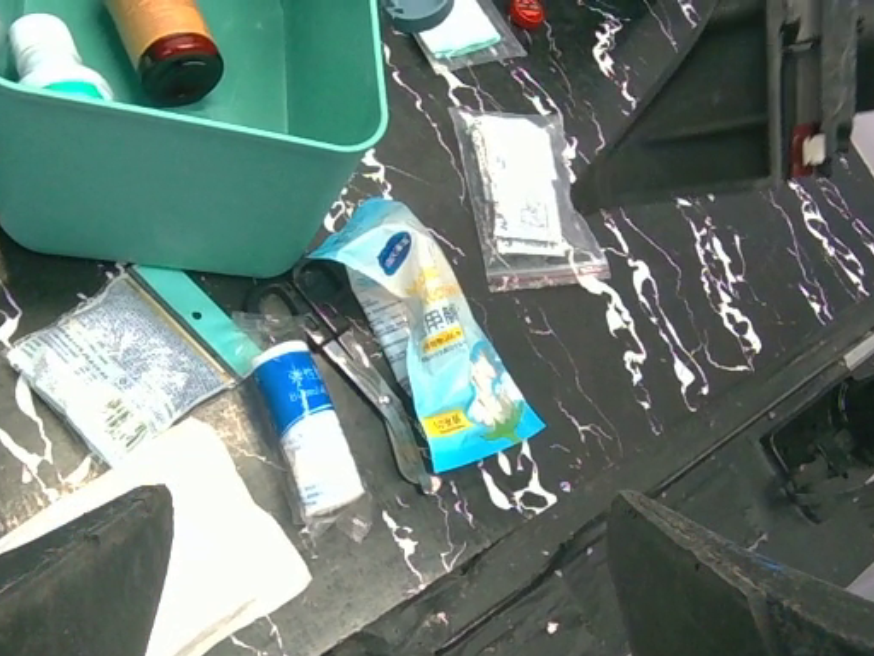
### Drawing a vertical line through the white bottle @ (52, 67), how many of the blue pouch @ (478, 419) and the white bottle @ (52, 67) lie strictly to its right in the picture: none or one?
One.

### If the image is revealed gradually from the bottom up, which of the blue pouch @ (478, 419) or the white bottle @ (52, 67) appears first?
The blue pouch.

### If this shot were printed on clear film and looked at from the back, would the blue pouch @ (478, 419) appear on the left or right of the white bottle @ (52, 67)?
Left.

